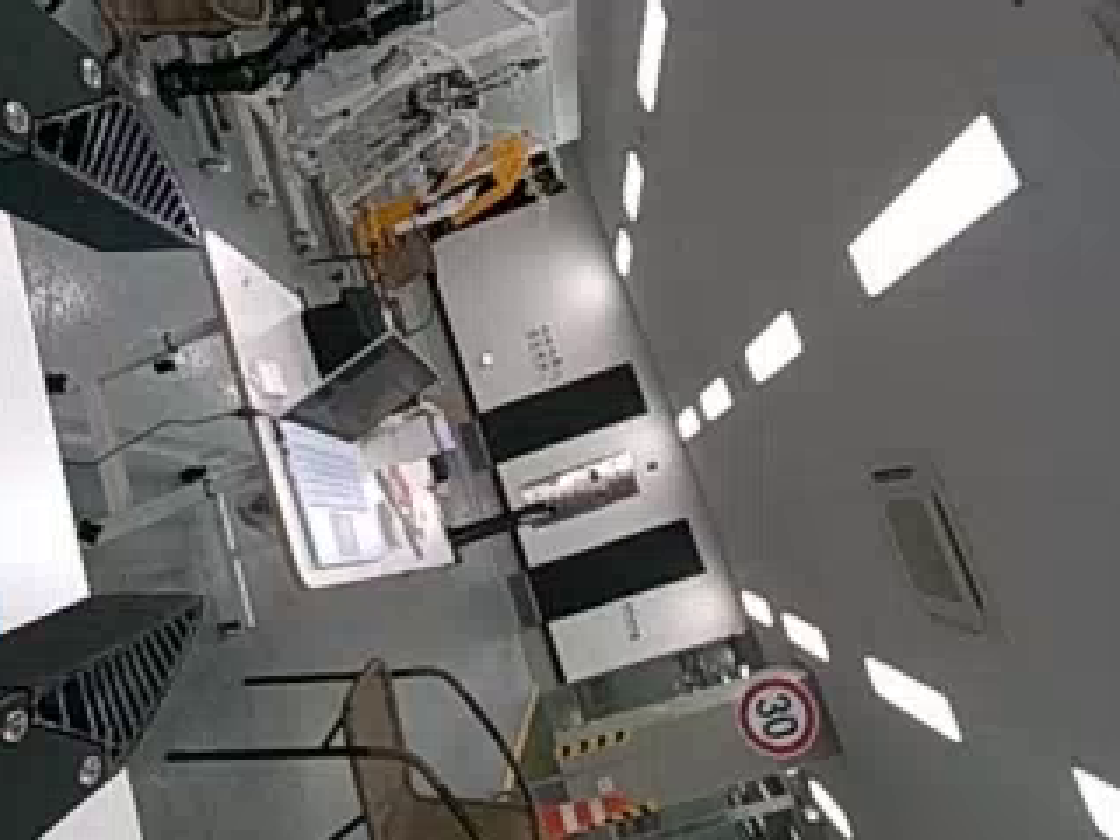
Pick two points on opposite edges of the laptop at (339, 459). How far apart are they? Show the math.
Physical size ≈ 33.5 cm
Endpoints: (314, 548), (375, 340)
Apparent size = √((375 − 314)² + (548 − 340)²) = 217 px
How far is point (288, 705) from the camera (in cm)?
249.7
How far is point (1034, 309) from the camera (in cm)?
253.3
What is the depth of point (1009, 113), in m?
2.34
